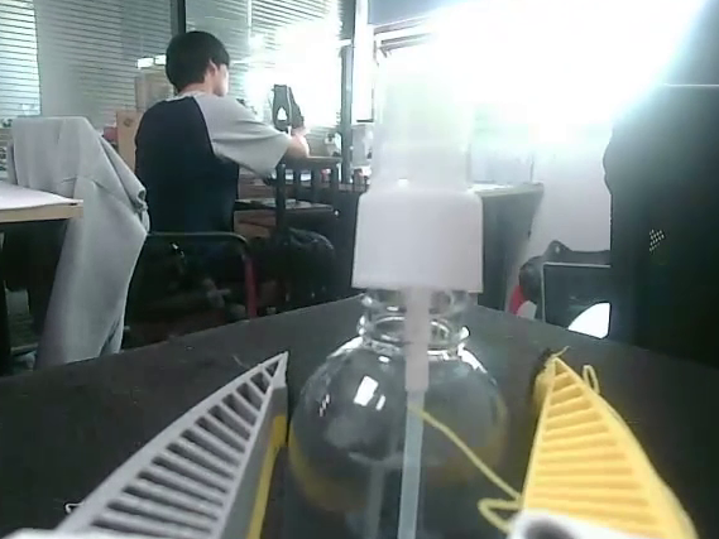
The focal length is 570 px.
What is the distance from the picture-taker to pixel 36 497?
232mm

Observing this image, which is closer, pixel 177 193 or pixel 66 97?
pixel 177 193

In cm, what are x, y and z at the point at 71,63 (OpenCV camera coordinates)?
(-127.9, -91.4, 252.5)

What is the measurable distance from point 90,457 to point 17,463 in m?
0.03

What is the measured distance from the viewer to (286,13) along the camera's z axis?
9.576ft

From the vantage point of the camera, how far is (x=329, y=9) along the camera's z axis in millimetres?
2984

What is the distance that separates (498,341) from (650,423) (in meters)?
0.13

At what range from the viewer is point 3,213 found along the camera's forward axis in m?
1.03

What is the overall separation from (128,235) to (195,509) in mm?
1340

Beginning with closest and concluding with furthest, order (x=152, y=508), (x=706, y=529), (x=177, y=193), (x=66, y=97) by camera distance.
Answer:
(x=152, y=508)
(x=706, y=529)
(x=177, y=193)
(x=66, y=97)

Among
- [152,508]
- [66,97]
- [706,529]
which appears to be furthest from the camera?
[66,97]

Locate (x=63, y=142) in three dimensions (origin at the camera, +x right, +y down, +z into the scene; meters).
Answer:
(-0.671, -0.290, 1.294)

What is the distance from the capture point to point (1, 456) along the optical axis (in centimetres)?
25.9

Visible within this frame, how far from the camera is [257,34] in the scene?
288.9cm

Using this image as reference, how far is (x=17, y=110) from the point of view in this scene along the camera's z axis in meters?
2.41

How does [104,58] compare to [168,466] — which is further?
[104,58]

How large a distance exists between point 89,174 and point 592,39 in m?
1.73

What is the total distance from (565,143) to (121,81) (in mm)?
1990

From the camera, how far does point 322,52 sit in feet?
9.84

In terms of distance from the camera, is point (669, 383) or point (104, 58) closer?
point (669, 383)

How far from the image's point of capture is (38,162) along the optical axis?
4.339 ft

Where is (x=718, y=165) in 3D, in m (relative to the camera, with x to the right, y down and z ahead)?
(0.284, -0.082, 0.459)

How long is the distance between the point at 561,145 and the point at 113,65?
2.02 m
